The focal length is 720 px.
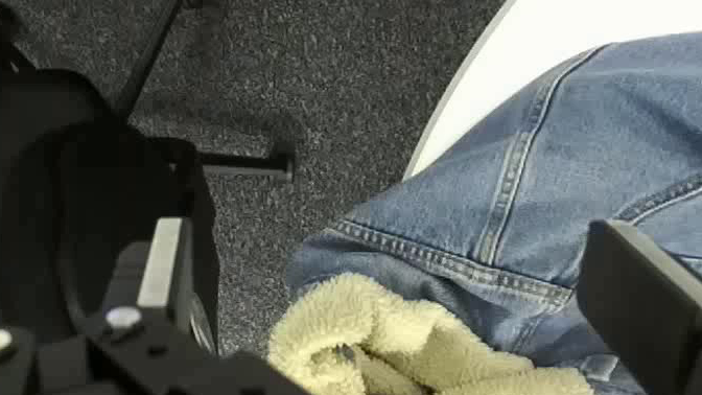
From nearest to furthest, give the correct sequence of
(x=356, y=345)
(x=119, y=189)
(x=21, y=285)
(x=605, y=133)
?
(x=21, y=285) < (x=605, y=133) < (x=356, y=345) < (x=119, y=189)

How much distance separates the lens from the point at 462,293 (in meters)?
0.582

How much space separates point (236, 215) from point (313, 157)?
205 mm

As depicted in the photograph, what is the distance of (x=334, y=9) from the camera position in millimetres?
1280

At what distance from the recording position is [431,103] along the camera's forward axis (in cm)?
136.9

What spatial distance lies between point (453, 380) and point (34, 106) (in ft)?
1.975

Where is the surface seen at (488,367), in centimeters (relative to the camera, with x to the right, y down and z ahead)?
(9.9, 12.6, 56.3)

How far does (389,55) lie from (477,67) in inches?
29.40

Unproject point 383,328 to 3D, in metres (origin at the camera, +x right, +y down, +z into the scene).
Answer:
(0.022, 0.095, 0.537)

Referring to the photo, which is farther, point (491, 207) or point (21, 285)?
point (491, 207)

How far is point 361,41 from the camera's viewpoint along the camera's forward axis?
130.9 cm

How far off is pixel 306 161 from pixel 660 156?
0.940m

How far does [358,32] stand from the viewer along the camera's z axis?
1.302 meters

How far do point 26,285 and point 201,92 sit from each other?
3.152ft

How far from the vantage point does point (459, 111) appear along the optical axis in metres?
0.608

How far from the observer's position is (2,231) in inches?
17.95

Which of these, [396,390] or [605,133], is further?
[396,390]

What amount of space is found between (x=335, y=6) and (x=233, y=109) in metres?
0.273

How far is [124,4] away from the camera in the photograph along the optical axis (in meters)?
1.251

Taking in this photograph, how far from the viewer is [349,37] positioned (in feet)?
4.276

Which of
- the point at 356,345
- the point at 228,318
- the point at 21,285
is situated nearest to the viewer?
the point at 21,285

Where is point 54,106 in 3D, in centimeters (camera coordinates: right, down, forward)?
(-37.1, -11.4, 85.1)

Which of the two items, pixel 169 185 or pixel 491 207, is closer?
pixel 491 207
